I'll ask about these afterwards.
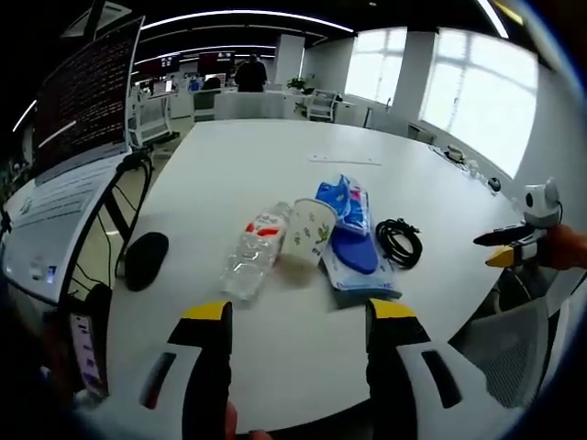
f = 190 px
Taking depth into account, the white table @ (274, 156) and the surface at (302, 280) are 426mm apart.
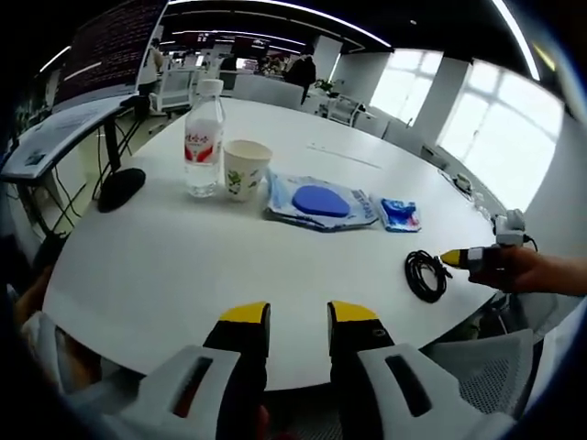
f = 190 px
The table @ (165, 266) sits 179mm from the camera.
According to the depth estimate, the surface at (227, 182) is 275mm from the camera.
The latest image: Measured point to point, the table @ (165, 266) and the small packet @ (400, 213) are 442mm apart.
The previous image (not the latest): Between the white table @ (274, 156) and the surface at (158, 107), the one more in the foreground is the white table @ (274, 156).
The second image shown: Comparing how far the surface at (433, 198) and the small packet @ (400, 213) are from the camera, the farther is the surface at (433, 198).
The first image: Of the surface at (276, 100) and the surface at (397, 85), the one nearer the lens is the surface at (276, 100).
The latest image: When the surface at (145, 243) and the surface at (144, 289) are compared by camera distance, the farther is the surface at (145, 243).
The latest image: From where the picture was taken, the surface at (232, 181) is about 267mm away.
